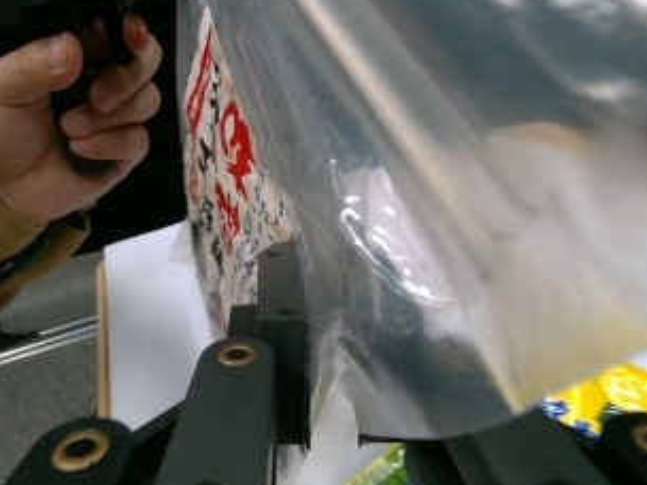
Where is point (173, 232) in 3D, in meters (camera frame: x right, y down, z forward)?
(-0.161, -0.010, 0.481)

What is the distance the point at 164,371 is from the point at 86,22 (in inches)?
9.58

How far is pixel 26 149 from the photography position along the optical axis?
22.9 centimetres

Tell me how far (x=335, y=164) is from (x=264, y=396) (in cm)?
4.2

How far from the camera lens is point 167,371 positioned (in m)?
0.343

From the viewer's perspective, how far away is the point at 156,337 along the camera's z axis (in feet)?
1.216

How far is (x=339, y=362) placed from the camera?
0.076 metres

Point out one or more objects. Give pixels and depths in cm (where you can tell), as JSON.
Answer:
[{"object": "film", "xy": [467, 203]}, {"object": "label", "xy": [226, 190], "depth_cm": 15.3}]

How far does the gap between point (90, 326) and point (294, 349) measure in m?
1.393

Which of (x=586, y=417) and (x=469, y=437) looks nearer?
(x=469, y=437)

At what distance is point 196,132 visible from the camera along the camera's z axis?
0.566 feet

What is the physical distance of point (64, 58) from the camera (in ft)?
0.645

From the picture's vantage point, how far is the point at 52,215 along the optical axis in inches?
10.28

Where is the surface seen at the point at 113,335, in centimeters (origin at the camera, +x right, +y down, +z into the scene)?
(-17.9, 7.9, 37.8)

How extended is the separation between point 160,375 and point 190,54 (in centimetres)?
25.6

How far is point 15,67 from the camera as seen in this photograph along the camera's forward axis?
197 mm

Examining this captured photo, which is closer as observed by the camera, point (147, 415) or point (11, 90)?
point (11, 90)

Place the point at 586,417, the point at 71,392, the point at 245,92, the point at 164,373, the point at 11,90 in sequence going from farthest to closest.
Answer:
1. the point at 71,392
2. the point at 164,373
3. the point at 586,417
4. the point at 11,90
5. the point at 245,92
